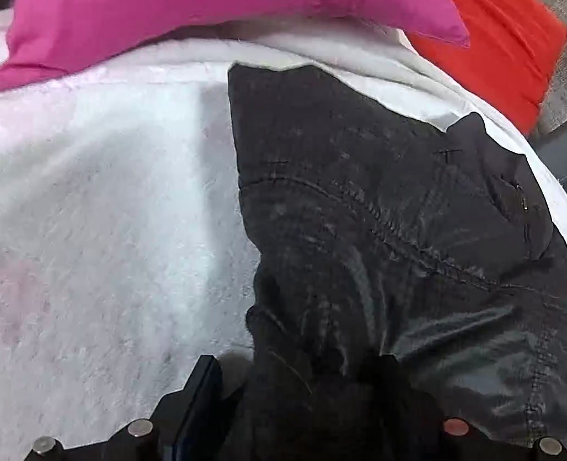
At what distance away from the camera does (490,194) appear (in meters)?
0.262

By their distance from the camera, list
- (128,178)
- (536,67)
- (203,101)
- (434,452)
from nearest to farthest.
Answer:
(434,452), (128,178), (203,101), (536,67)

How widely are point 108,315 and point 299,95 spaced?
0.133m

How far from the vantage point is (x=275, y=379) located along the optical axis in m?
0.095

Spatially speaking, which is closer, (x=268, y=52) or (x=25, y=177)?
(x=25, y=177)

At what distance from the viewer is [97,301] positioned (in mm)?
120

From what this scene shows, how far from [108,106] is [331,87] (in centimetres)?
12.8

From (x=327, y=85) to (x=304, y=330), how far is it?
13.5 centimetres

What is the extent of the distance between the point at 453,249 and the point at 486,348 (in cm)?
5.0

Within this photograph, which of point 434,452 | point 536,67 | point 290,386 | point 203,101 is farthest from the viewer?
point 536,67

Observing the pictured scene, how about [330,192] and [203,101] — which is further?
[203,101]

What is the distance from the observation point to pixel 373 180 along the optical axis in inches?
5.68

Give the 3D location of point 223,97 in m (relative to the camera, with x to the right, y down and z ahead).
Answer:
(-0.040, -0.090, 0.212)

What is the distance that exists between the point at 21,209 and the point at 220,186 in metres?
0.103

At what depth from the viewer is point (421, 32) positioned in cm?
25.5

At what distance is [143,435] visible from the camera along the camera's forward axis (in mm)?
66

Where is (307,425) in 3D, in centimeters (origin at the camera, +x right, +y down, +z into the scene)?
(0.7, 5.7, 8.7)

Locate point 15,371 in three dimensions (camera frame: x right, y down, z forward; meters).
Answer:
(-0.104, 0.049, 0.090)

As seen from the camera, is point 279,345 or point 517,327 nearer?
point 279,345

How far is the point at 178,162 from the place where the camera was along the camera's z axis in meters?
0.171

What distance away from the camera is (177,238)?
15.0 centimetres

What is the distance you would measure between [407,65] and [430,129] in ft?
0.464

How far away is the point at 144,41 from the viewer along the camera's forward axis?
0.198 metres
